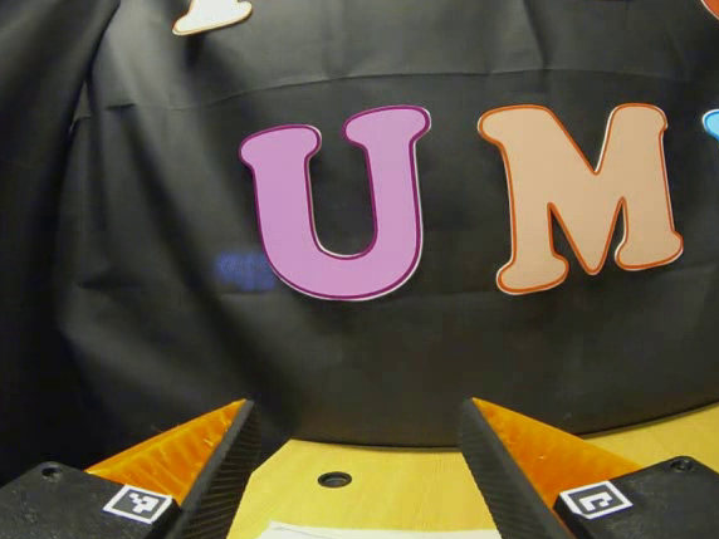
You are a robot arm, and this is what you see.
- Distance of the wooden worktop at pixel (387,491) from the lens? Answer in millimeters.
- around 508 mm
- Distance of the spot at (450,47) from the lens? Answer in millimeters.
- around 517 mm
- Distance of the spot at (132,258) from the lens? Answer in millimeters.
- around 642 mm
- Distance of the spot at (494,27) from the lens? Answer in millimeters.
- around 502 mm
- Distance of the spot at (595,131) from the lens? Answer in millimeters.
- around 487 mm
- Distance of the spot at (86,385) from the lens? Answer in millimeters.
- around 656 mm
